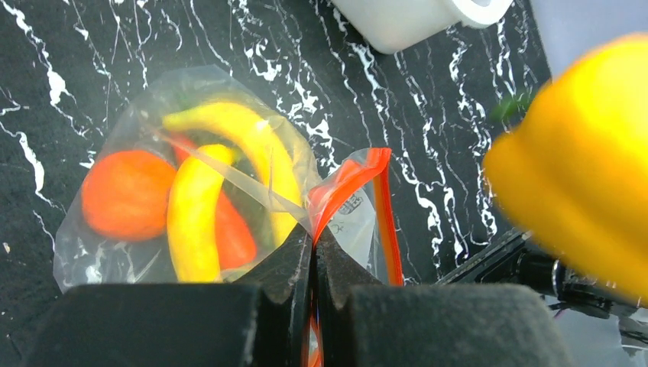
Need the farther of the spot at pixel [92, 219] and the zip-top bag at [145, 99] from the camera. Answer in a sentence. The zip-top bag at [145, 99] is deeper.
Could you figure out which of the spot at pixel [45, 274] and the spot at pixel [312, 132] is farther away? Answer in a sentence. The spot at pixel [312, 132] is the more distant one.
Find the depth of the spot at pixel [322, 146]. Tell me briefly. Somewhere near 37.8 cm.
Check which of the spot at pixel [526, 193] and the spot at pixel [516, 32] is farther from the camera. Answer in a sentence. The spot at pixel [516, 32] sits farther back.
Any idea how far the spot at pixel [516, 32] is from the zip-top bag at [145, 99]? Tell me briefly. approx 58.8 cm
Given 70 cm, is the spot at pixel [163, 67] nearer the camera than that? yes
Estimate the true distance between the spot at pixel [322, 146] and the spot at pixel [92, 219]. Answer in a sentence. I get 23.0 cm.
